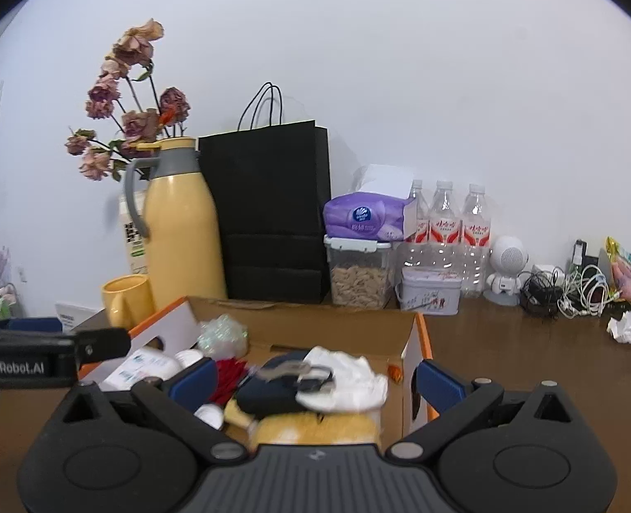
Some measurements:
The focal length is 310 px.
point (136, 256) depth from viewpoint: 0.559 m
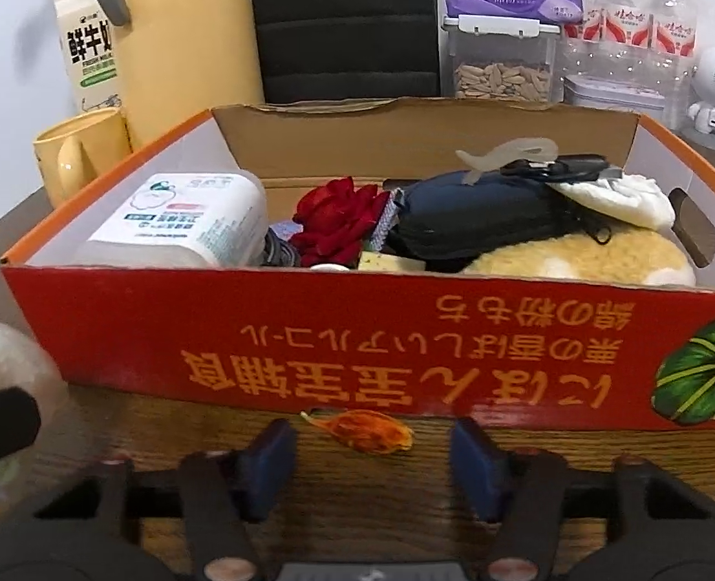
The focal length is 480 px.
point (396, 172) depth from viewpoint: 0.351 m
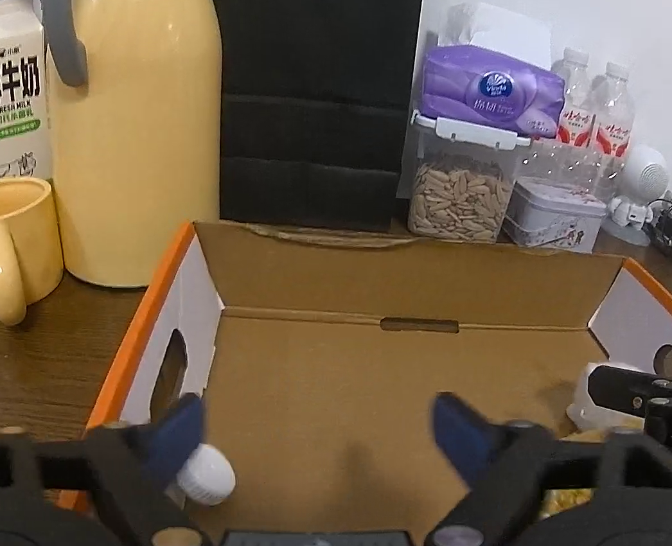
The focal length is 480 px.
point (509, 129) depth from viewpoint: 0.416 m
